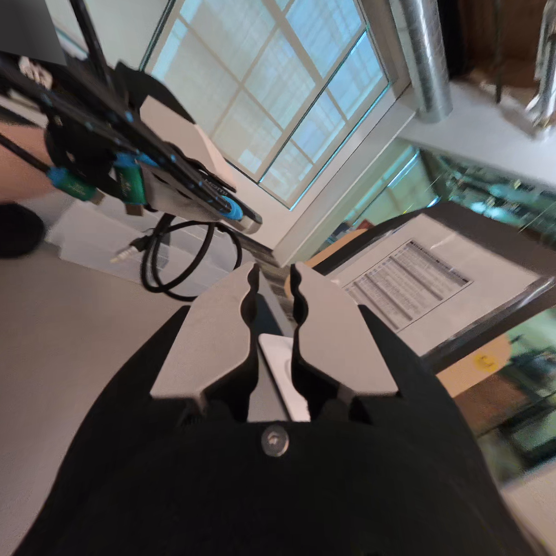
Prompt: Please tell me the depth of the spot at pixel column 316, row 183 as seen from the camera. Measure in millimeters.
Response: 3504

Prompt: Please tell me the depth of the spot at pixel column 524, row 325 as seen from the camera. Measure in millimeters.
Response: 4870

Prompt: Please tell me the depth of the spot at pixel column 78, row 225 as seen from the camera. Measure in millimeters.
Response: 326

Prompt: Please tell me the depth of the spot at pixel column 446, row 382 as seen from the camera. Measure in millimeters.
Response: 322

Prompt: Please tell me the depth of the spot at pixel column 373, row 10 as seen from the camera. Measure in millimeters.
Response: 2407

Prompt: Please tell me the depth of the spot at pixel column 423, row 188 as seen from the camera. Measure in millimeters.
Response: 4674

